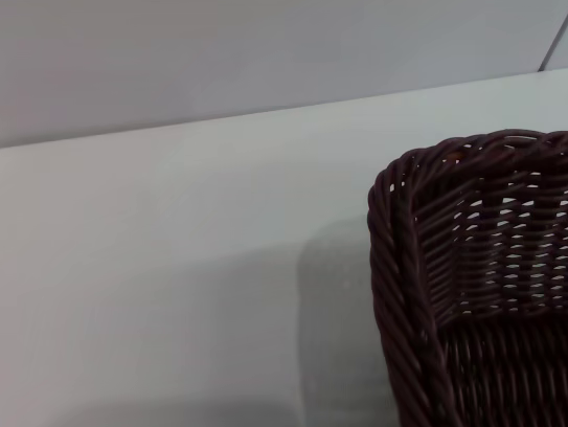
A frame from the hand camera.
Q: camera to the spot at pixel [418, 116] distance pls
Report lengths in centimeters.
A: 44.2 cm
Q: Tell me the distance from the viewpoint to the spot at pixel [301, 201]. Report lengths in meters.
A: 0.387 m
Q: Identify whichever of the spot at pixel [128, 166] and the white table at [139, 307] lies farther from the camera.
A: the spot at pixel [128, 166]
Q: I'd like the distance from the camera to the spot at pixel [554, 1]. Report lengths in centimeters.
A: 42.0 cm
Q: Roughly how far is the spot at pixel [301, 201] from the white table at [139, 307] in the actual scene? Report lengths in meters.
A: 0.117 m
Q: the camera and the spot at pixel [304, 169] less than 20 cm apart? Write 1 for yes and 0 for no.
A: 0
